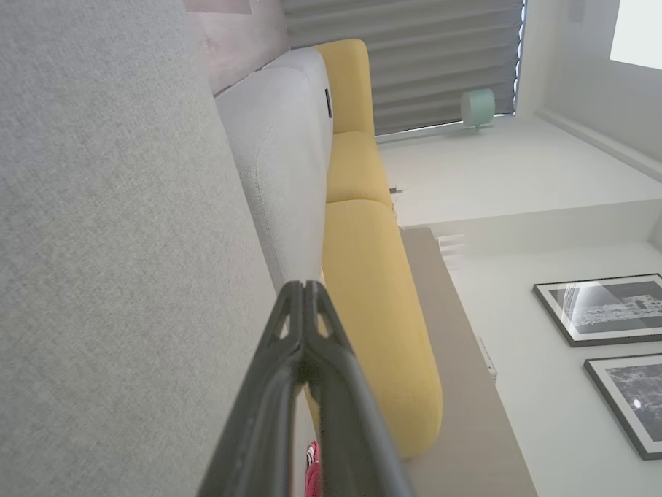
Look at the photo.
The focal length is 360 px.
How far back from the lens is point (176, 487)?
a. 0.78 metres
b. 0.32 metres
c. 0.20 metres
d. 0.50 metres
c.
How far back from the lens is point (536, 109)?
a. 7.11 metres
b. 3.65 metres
b.
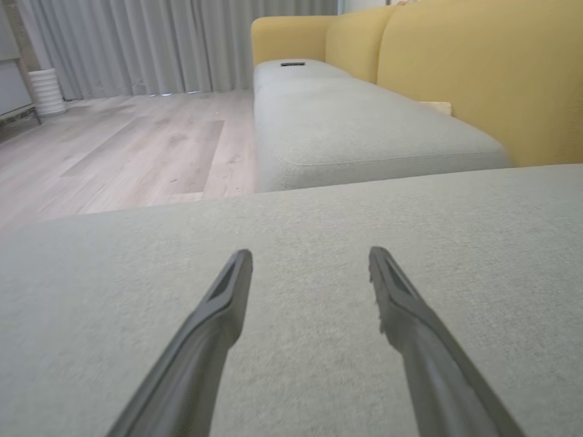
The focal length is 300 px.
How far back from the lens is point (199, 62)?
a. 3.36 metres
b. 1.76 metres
a.
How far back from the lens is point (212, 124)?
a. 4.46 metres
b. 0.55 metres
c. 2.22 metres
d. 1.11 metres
c.
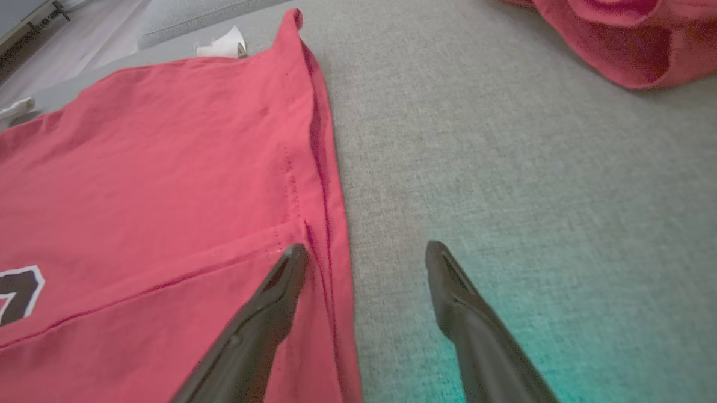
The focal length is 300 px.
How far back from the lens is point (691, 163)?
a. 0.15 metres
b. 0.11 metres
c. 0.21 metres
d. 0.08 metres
b.
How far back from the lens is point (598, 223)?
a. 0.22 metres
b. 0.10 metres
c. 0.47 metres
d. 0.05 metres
b.
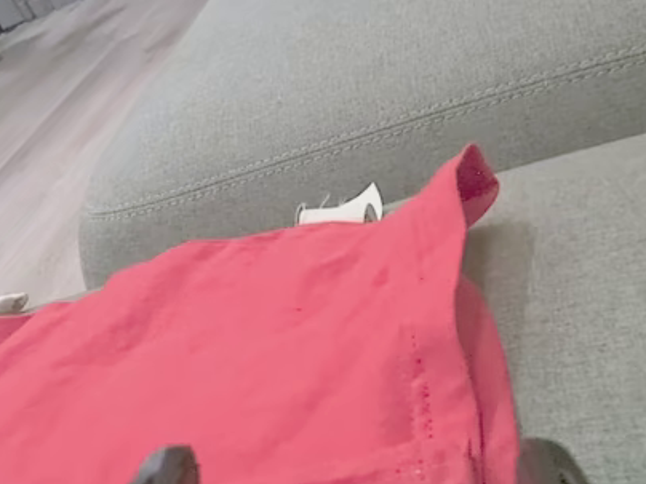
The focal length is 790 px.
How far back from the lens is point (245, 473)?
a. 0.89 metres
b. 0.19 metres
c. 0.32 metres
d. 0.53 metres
b.
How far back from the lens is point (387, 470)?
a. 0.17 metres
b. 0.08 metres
a.
